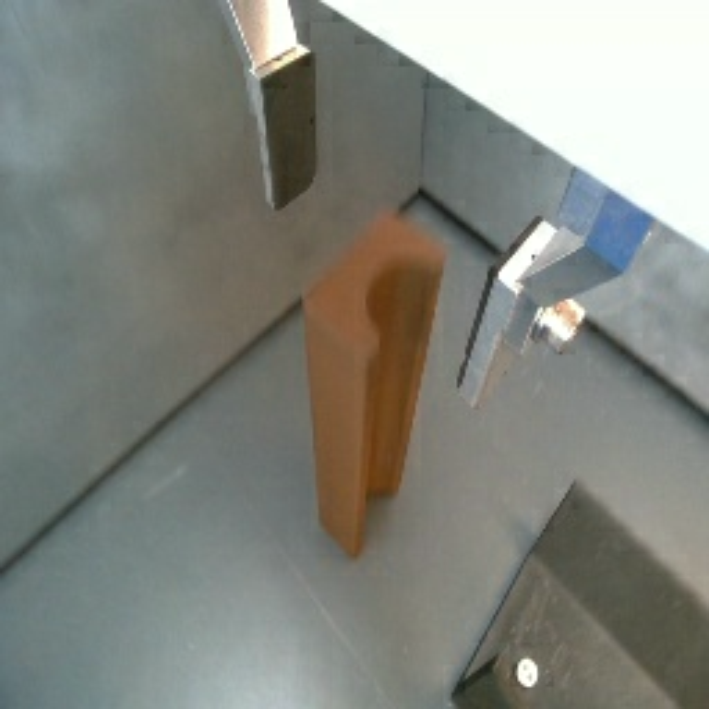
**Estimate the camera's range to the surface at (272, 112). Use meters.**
0.122

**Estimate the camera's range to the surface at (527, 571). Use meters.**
0.246

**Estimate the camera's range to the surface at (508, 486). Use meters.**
0.277

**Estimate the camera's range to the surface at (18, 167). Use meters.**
0.238

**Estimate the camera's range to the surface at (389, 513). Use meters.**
0.268

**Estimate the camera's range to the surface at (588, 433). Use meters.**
0.295

